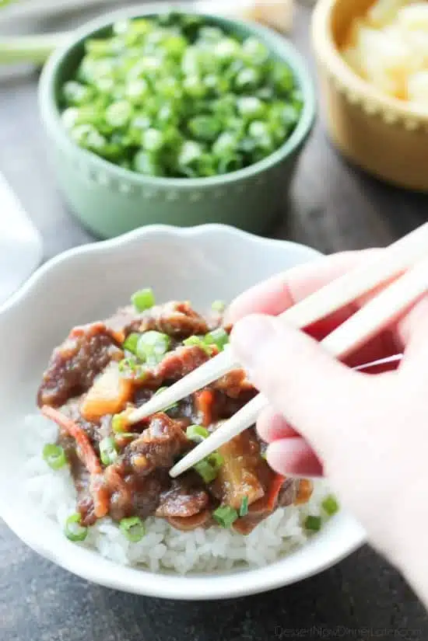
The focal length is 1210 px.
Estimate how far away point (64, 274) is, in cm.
50.0
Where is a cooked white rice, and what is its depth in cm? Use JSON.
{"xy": [157, 531], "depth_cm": 45.2}
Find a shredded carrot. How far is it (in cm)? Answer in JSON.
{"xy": [77, 437], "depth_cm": 45.4}
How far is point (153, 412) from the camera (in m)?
0.439
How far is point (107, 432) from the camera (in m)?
0.453
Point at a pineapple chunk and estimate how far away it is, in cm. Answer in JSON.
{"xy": [107, 395], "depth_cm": 46.2}
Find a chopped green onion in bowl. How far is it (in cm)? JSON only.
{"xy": [179, 99], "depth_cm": 55.7}
